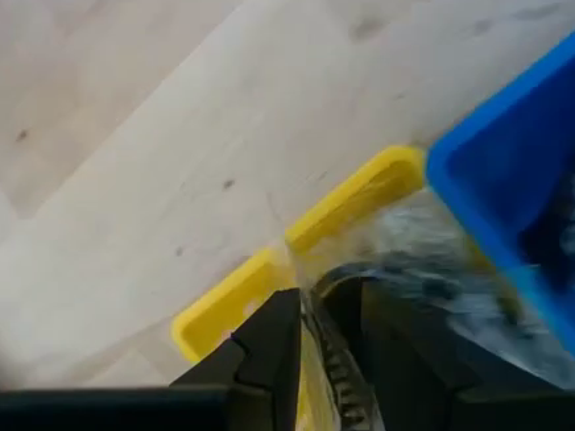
the spot at (x=165, y=75) or the spot at (x=418, y=340) farther away: The spot at (x=165, y=75).
more distant of the spot at (x=54, y=274) / the spot at (x=119, y=34): The spot at (x=54, y=274).
camera range to the spot at (x=29, y=277): 10.2 in.
closer: the spot at (x=169, y=145) or the spot at (x=398, y=357): The spot at (x=398, y=357).
direct distance the spot at (x=165, y=75)–the spot at (x=398, y=357): 6.6 in.
direct distance the spot at (x=54, y=274)–the spot at (x=29, y=277): 0.8 in.
